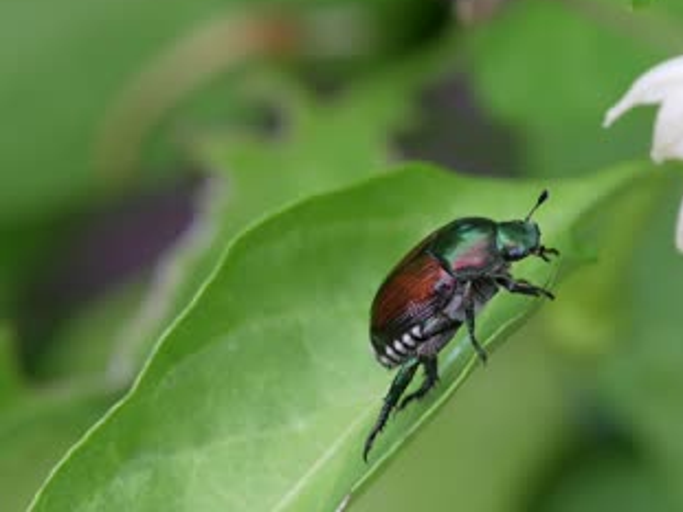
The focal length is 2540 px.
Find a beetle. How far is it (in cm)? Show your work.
Position in the image: (446, 297)
Opposite edges: (365, 460), (543, 192)
Span in pixels = sqrt((543 - 365)^2 + (460 - 192)^2) = 322 px
Actual span ≈ 1.9 cm
Distance from the camera = focal length * actual span / span in pixels = 2540 * 1.9 / 322 = 15.0 cm
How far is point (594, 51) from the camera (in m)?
0.20
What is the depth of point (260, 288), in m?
0.14
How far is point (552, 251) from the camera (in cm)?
14.3
